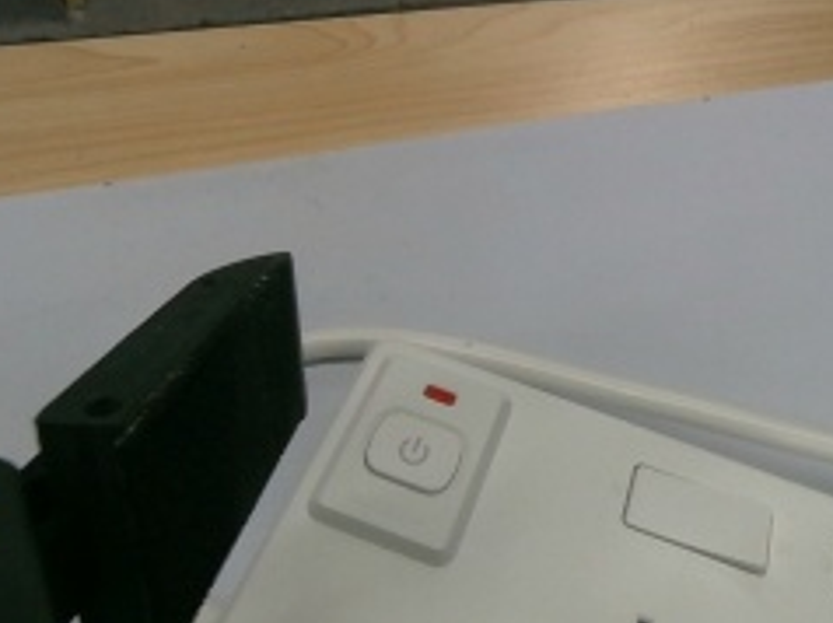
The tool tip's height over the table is 8.2 cm.
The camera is 17.2 cm above the table.
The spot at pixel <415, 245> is 0.0 cm above the table.
